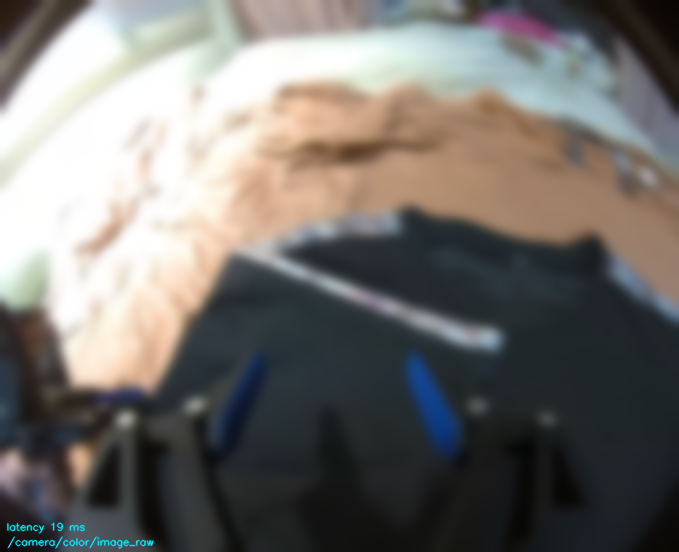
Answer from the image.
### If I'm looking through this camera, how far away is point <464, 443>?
2.4 in.

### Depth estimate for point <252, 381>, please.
Somewhere near 3.8 in.

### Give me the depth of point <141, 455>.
2.0 in from the camera.

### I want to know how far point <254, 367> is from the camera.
I'd estimate 4.0 in.

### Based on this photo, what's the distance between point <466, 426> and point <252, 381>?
The distance is about 3.0 in.

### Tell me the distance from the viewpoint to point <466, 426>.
The camera is 2.7 in from point <466, 426>.

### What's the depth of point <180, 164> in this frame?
Looks like 17.5 in.

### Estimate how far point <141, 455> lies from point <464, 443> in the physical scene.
The distance is about 3.5 in.

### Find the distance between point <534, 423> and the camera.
About 2.4 in.

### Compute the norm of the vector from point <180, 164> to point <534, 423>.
I get 24.1 in.

